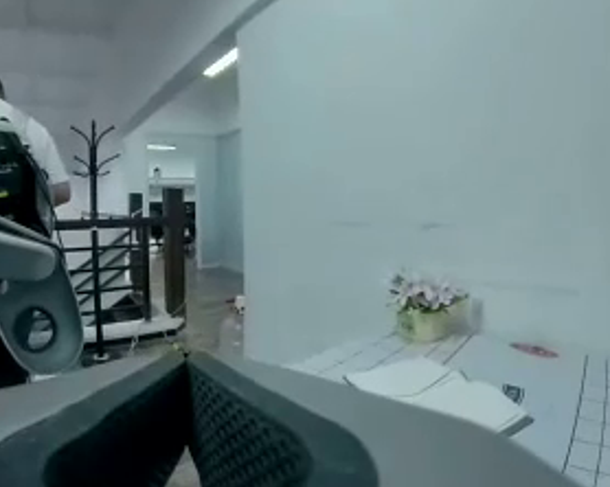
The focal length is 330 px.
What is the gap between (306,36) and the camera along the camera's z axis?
4.365 feet

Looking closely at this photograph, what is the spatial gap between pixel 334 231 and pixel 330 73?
0.634 meters

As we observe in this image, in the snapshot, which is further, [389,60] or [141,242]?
[141,242]

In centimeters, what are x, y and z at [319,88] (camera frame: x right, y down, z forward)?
(8.6, -63.6, 132.8)

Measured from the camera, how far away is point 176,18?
2.157m

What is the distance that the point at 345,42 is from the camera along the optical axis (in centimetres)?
119.4

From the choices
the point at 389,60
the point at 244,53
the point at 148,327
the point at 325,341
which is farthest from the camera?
the point at 148,327

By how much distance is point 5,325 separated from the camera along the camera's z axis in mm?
167

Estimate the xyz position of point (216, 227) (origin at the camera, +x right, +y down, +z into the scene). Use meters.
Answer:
(-1.262, -0.223, 4.699)

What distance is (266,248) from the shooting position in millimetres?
1682

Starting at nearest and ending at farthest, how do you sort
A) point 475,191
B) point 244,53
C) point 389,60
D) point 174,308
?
point 475,191, point 389,60, point 244,53, point 174,308

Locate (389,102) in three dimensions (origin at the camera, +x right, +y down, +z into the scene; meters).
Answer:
(0.308, -0.467, 1.110)

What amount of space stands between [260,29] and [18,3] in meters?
3.515

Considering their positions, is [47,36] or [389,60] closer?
[389,60]

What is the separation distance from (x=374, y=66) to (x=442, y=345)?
912 millimetres

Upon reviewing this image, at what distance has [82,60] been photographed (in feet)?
12.009

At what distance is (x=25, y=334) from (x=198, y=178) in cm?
458.2

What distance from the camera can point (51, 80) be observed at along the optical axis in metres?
3.484

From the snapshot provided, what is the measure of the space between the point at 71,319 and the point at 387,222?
42.93 inches

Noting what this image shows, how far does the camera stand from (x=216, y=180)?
4604 millimetres

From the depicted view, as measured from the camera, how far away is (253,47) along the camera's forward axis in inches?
63.39

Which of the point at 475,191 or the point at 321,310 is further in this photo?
the point at 321,310

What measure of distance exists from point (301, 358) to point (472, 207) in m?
0.965
